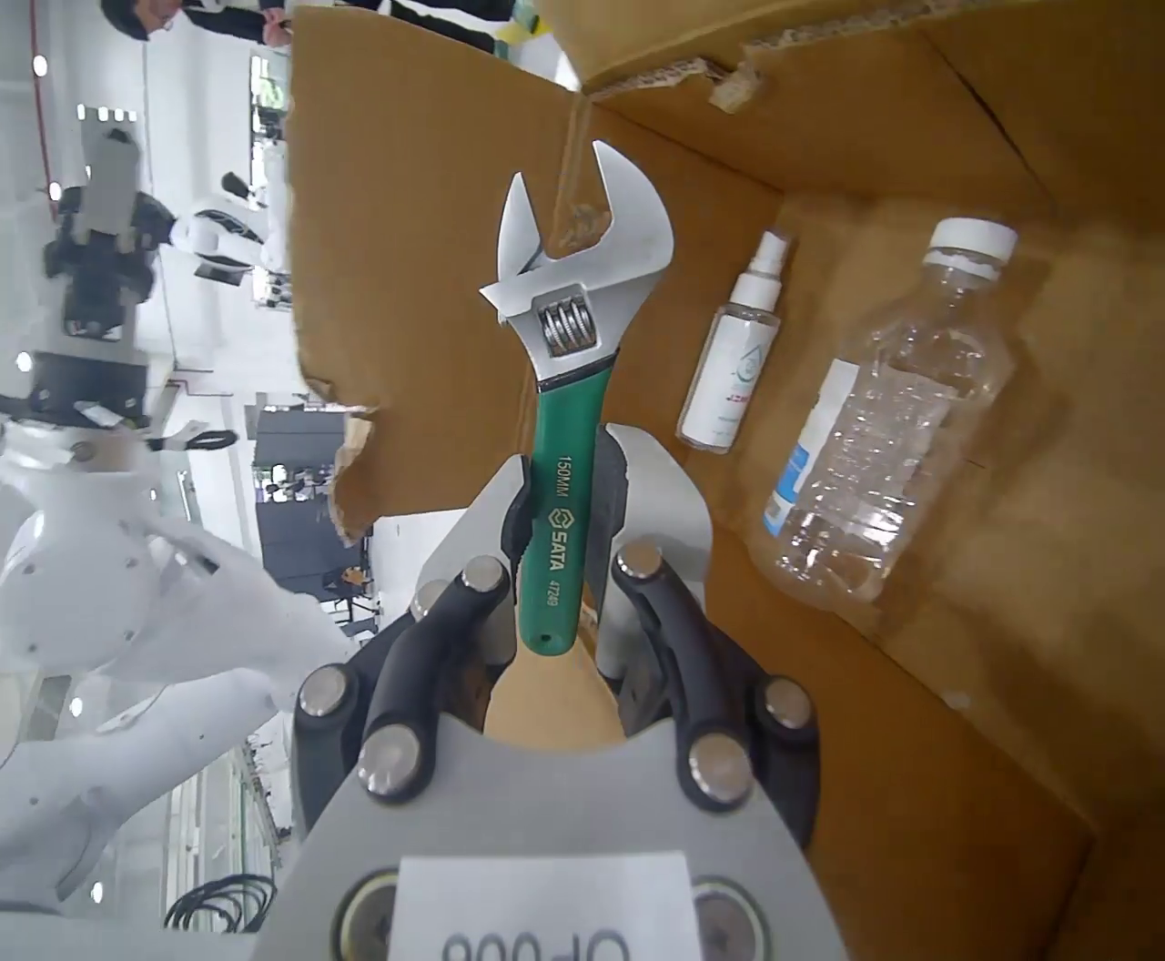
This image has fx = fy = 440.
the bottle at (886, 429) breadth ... 2.6 inches
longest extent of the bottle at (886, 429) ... 7.1 inches
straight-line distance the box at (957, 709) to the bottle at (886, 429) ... 5.7 inches
